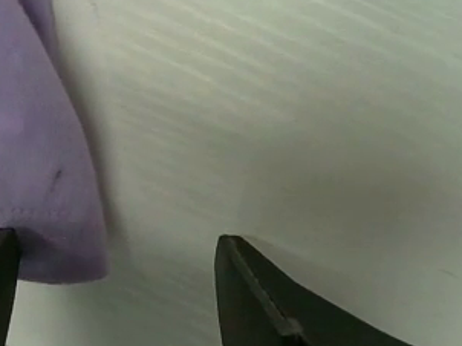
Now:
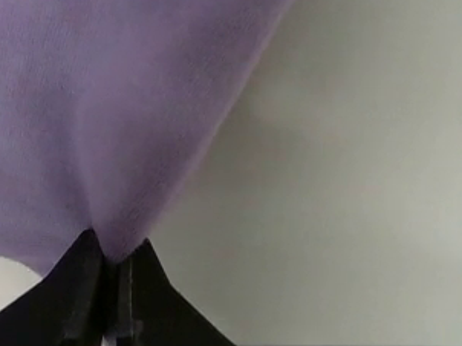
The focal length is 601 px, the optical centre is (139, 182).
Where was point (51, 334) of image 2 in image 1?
on the gripper
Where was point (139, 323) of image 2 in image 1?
on the gripper
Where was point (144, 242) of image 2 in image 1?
on the gripper
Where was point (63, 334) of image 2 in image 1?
on the gripper
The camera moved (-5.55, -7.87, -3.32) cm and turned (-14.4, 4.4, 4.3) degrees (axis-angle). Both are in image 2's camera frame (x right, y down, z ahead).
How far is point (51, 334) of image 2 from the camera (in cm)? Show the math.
In image 1: it moves with the camera, so can't triangulate
Depth ≈ 8.5 cm
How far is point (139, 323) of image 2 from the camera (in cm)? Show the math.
In image 1: it moves with the camera, so can't triangulate
Depth ≈ 9.0 cm
